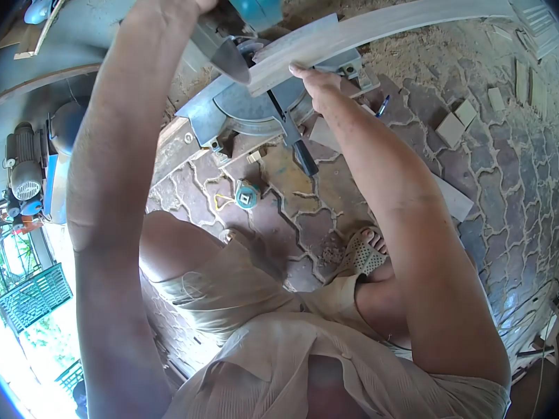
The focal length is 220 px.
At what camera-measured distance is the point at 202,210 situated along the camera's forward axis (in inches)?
27.86

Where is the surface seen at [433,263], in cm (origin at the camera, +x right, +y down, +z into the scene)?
(14.3, 5.1, 15.8)

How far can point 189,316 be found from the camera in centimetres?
34.4

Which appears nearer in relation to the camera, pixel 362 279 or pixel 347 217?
pixel 362 279

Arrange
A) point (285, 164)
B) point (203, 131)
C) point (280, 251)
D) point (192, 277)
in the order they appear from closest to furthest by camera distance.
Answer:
1. point (192, 277)
2. point (203, 131)
3. point (285, 164)
4. point (280, 251)

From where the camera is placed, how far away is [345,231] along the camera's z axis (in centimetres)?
59.9

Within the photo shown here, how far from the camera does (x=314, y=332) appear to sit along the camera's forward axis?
0.238 meters

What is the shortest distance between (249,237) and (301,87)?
0.465m

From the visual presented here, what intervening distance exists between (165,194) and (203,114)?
1.304 ft

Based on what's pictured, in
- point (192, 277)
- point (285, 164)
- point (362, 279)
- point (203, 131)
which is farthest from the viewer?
point (285, 164)

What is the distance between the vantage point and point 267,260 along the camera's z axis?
27.14 inches

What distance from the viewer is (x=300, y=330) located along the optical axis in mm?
256

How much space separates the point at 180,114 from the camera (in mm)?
470

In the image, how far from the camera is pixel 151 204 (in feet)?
2.590

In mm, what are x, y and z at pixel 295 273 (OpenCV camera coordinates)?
(50, 208, 677)

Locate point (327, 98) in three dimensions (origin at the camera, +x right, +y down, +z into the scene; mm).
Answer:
(80, -187, 323)

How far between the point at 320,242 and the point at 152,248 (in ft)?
1.493

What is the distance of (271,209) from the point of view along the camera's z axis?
0.632 metres

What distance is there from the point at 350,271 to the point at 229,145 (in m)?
0.485

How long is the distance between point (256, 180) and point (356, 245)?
0.337 meters

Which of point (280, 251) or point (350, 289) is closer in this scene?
point (350, 289)

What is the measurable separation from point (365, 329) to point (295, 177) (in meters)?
0.428

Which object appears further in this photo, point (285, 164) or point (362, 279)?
point (285, 164)
